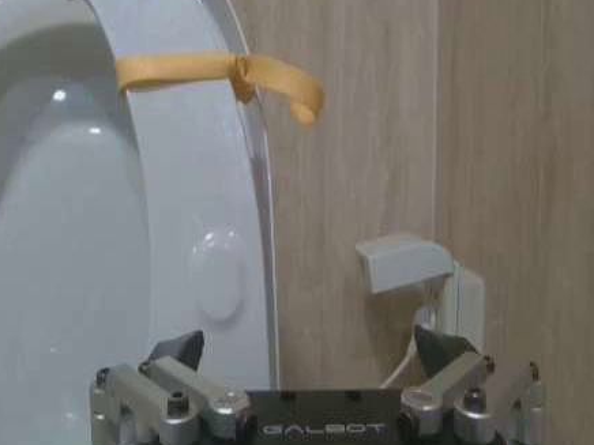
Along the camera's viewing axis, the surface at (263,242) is 30 cm out.
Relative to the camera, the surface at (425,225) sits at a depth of 57 cm.
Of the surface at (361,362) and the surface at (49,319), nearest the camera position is the surface at (49,319).
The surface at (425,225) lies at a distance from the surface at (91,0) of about 43 cm.
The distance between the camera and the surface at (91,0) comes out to 32 cm.
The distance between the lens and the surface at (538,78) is 43 cm.
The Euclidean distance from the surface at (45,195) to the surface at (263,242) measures 20 cm.
